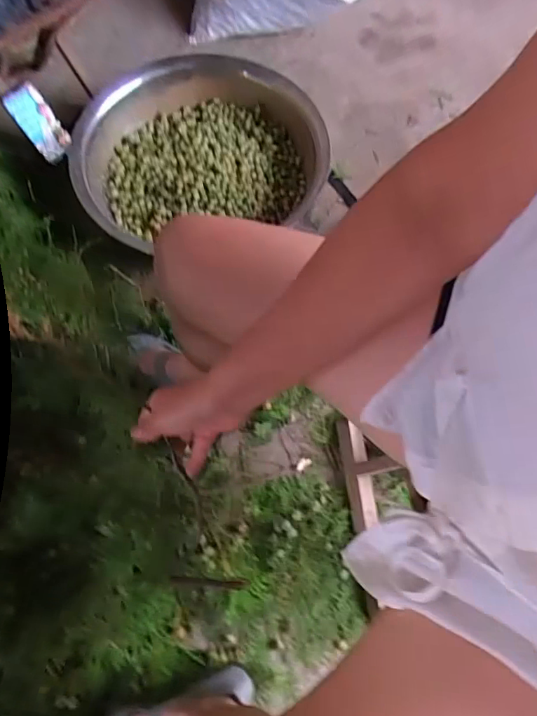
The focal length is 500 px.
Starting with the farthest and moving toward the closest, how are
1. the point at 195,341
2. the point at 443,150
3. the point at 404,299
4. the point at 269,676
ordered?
the point at 269,676 > the point at 195,341 > the point at 404,299 > the point at 443,150

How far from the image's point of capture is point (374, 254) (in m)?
0.34

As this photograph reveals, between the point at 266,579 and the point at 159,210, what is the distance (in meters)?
0.65

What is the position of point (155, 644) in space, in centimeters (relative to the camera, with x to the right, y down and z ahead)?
(-16.5, 41.9, 72.4)

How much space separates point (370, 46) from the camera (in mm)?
1148

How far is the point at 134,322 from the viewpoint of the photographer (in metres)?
0.90

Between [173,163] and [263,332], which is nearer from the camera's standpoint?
[263,332]

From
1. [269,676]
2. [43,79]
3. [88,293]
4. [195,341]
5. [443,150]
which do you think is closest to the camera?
[443,150]

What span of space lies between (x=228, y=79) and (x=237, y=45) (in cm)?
26.3

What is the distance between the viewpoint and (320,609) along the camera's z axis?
75.2 centimetres

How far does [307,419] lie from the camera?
2.796 feet

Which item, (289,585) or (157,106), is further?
(157,106)

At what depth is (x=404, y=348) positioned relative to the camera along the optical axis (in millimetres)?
453

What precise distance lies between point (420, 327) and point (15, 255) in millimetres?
772

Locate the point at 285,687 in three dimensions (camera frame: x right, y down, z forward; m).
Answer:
(0.025, 0.477, 0.715)

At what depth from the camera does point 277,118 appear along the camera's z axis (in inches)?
37.84

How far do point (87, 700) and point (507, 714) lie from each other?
0.59 meters

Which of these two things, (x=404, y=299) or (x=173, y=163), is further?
(x=173, y=163)

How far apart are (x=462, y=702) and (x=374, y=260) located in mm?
302

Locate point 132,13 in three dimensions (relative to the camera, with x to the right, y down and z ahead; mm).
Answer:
(-304, -772, 1117)

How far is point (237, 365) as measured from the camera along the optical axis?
1.316 ft

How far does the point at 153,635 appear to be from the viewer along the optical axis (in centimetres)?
72.8

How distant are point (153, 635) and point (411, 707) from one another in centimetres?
50.8
